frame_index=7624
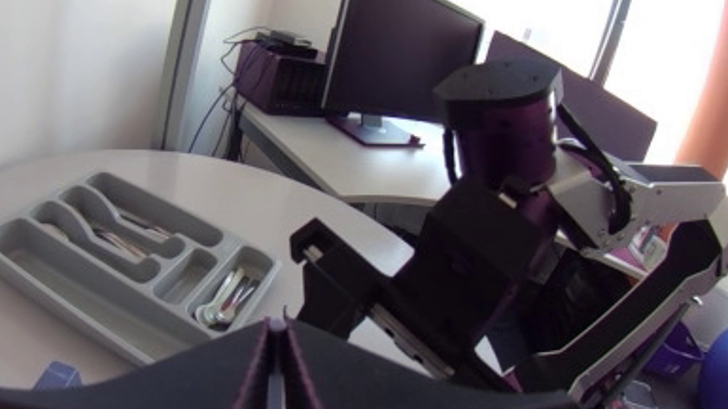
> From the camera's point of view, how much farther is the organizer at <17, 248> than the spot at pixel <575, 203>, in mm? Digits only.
229
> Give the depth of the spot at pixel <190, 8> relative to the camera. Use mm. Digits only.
776
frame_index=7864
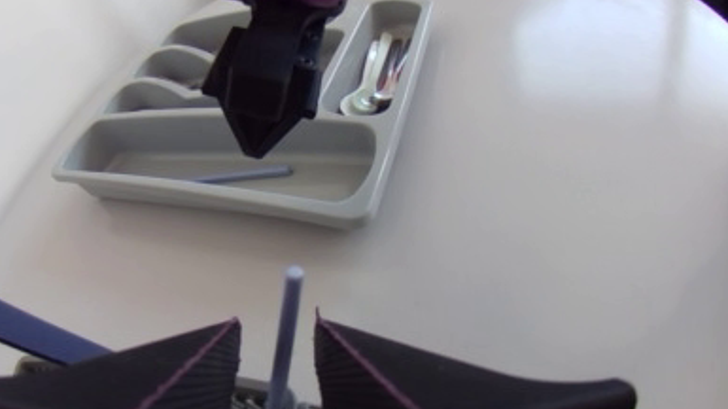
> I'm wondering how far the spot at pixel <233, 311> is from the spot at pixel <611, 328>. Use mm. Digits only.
246
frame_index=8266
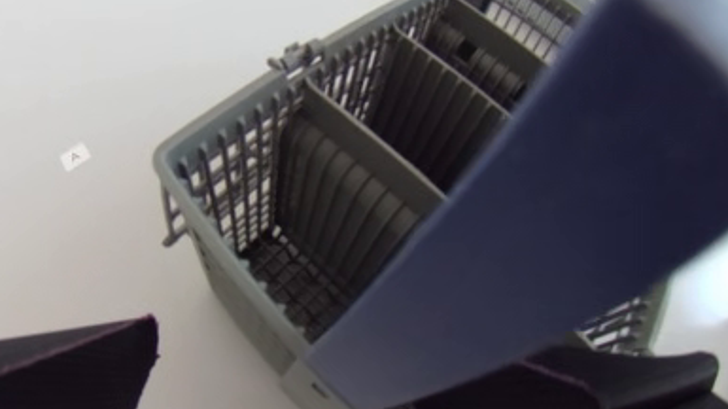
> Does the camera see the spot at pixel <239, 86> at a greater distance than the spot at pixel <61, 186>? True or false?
true
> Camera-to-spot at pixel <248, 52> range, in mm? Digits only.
288
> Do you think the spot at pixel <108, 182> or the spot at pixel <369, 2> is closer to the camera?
spot at pixel <108, 182>
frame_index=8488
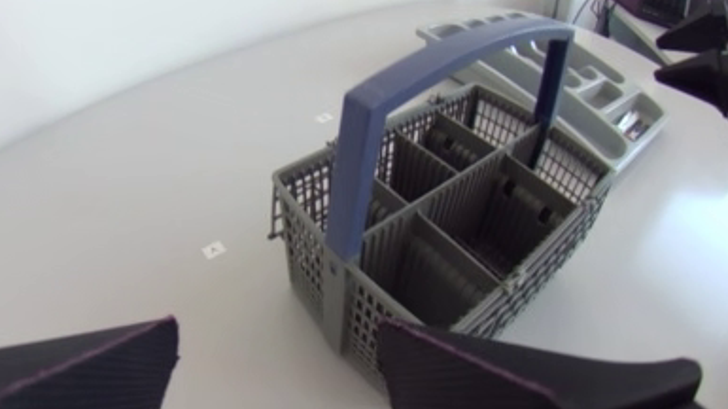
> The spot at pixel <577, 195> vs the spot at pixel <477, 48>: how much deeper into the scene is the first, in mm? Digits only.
140
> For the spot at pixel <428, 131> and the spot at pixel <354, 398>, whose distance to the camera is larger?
spot at pixel <428, 131>
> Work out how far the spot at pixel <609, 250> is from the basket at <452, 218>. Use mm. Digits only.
223
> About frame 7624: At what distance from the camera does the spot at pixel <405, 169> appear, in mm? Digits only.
1322
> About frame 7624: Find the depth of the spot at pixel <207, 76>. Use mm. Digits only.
1496
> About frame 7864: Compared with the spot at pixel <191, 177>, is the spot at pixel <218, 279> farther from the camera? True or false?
false
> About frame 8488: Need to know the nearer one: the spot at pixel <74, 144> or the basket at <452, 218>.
basket at <452, 218>
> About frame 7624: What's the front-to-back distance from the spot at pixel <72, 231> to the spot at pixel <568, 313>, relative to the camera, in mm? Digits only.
1292
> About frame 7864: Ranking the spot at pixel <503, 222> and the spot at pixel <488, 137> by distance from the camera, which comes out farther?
spot at pixel <488, 137>
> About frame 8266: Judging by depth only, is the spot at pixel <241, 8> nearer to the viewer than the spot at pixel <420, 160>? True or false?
false
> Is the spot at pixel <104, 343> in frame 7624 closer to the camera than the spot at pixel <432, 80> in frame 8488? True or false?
false
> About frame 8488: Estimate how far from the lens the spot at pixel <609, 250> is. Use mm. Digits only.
400
